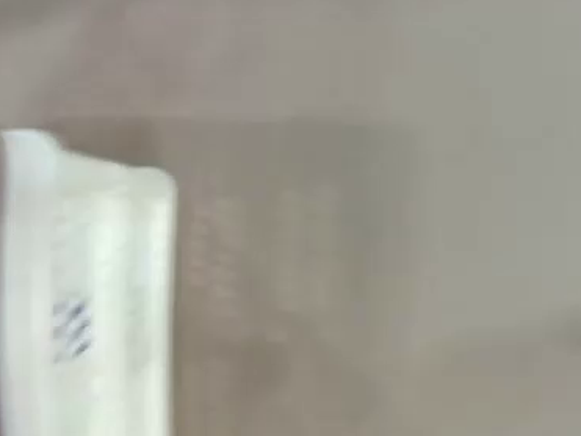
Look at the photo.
**Question:** what is distance between the spot at (x=498, y=109) and the spot at (x=572, y=259)
Use inches. Tell me briefly.
**Answer:** I'd say 4.4 inches.

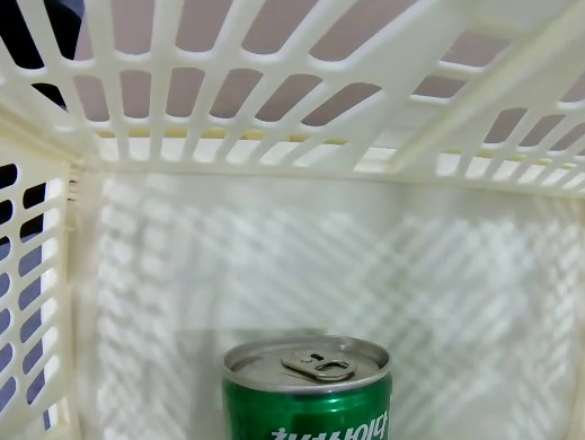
**Question:** what is distance between the spot at (x=560, y=308) and the spot at (x=428, y=352)
Use inches. Tell me briefly.
**Answer:** I'd say 2.8 inches.

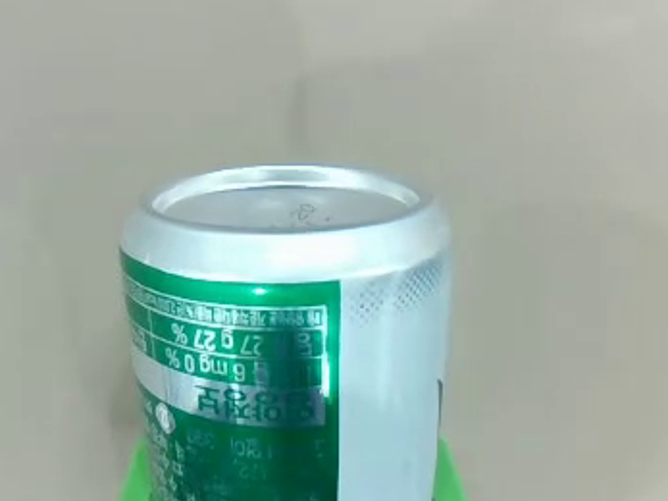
**Question:** what is distance between the spot at (x=120, y=66) and the green can at (x=283, y=394)
Use inches. Tell me briefly.
**Answer:** I'd say 4.8 inches.

